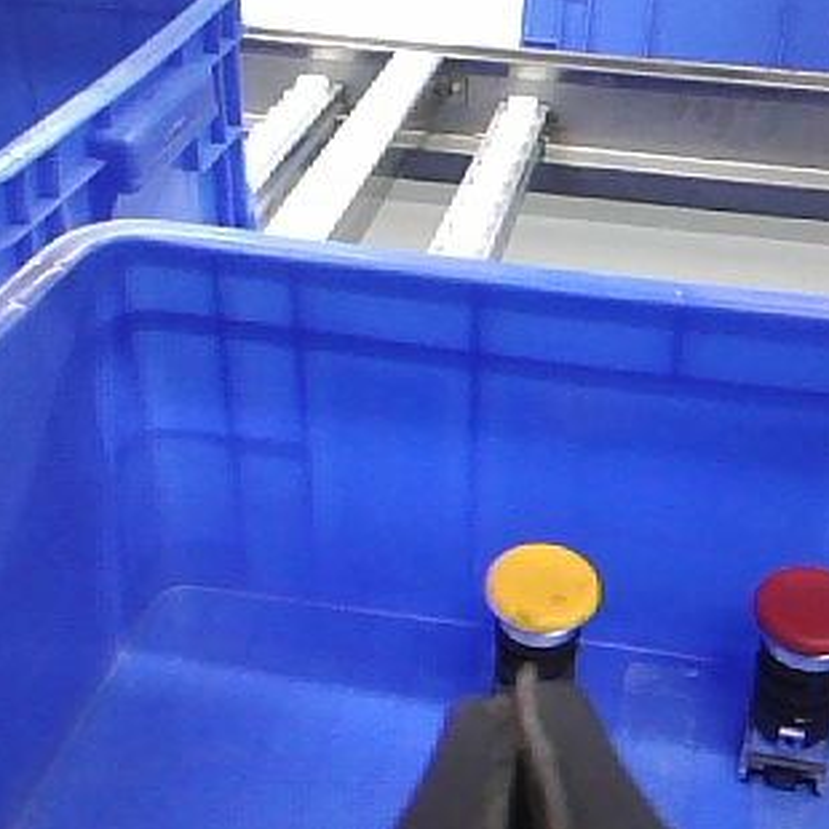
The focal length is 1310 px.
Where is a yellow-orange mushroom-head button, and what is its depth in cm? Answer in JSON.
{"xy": [541, 584], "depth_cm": 42.5}
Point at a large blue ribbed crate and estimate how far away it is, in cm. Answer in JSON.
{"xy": [36, 731], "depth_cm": 43.8}
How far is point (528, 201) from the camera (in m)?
1.05
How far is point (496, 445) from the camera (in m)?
0.46
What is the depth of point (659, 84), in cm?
100.5
